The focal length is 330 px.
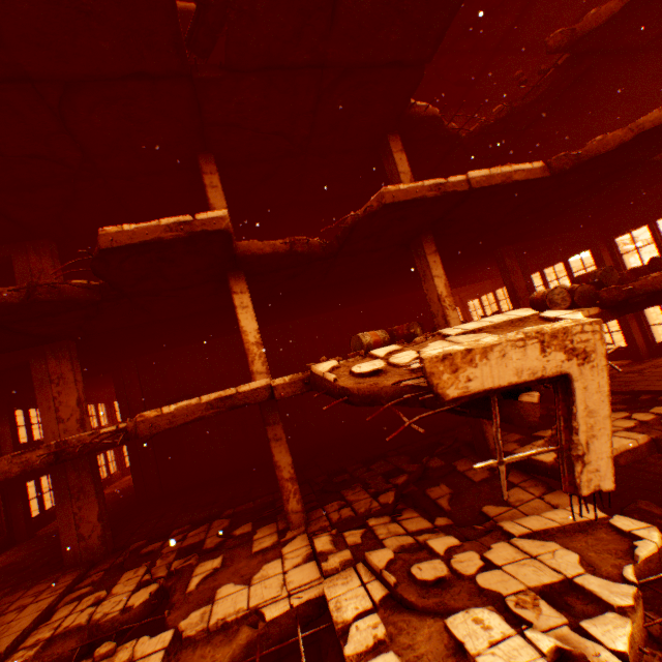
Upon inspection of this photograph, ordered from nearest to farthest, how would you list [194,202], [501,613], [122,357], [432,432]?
1. [501,613]
2. [194,202]
3. [432,432]
4. [122,357]

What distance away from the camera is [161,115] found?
21.8 feet

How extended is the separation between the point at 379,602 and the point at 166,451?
11.9 meters

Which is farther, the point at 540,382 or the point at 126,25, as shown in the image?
the point at 126,25

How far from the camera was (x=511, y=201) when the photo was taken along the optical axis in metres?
8.14

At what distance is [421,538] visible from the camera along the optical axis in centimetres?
564

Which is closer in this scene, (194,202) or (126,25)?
(126,25)

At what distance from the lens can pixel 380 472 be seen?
28.9 ft

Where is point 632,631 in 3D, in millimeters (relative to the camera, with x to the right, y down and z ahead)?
(3042, 3032, 3340)

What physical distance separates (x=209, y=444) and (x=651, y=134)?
15.9 meters

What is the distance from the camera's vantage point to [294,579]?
5125mm

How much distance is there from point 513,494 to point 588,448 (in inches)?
175

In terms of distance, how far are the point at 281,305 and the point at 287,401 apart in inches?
196

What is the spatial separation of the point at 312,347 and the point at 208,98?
34.7 feet

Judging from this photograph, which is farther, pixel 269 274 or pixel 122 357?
pixel 122 357

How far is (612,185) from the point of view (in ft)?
29.8

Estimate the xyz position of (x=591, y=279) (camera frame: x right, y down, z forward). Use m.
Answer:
(6.67, -1.31, 8.48)

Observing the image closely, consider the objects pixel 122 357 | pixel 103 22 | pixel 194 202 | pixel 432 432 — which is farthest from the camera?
pixel 122 357

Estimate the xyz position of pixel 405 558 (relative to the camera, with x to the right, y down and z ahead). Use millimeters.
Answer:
(1157, 3502, 5105)

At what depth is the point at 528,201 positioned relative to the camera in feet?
28.2

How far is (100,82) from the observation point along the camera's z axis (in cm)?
572

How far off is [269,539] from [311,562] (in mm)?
1630

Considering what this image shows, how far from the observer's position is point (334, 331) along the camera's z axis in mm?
15883
